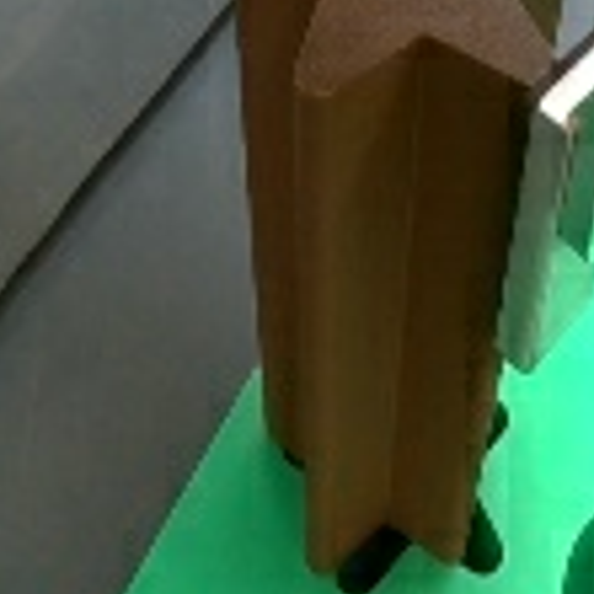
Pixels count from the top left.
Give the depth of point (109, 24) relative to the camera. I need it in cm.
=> 34 centimeters.
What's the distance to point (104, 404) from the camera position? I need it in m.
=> 0.28 meters.
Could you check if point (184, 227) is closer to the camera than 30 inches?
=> Yes.
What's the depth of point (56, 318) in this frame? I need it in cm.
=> 29 centimeters.
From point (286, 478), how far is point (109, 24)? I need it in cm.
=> 20 centimeters.
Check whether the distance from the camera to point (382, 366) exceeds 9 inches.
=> No.
